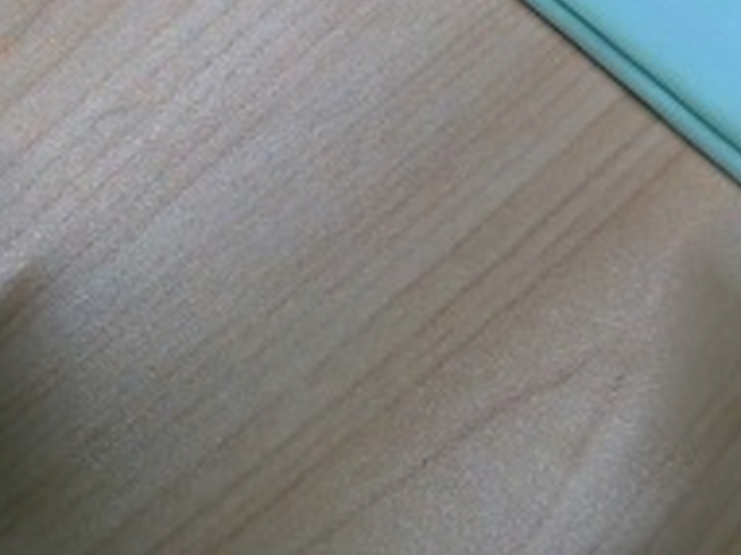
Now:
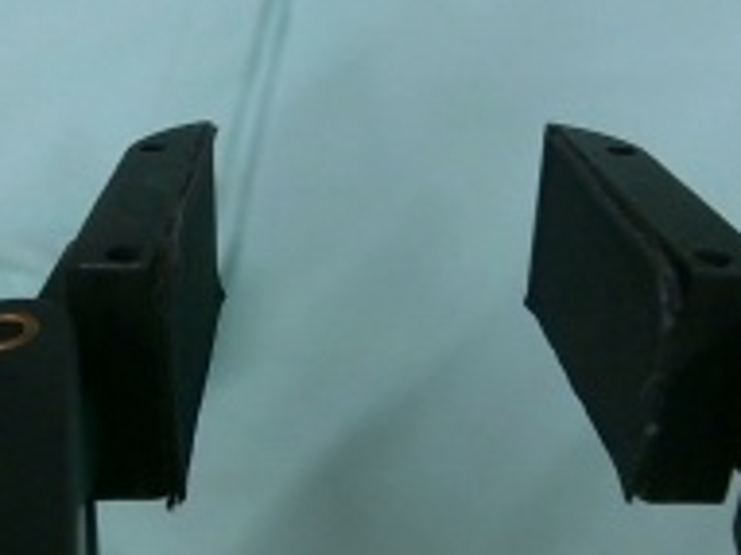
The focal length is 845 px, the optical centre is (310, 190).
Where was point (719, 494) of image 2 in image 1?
on the gripper
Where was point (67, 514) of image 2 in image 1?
on the gripper
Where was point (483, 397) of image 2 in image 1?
out of view
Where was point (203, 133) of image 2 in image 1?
on the gripper
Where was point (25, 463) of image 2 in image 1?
on the gripper
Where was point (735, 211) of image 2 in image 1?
out of view
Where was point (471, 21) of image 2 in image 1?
out of view
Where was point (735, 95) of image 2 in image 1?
out of view
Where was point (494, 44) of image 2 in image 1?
out of view
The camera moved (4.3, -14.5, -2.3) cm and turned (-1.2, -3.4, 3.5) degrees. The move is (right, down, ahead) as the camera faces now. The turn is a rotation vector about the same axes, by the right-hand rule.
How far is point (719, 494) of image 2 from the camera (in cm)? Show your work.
Match in image 1: it moves with the camera, so can't triangulate
Depth by eye ~ 8.2 cm
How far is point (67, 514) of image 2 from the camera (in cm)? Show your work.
Match in image 1: it moves with the camera, so can't triangulate
Depth by eye ~ 5.4 cm
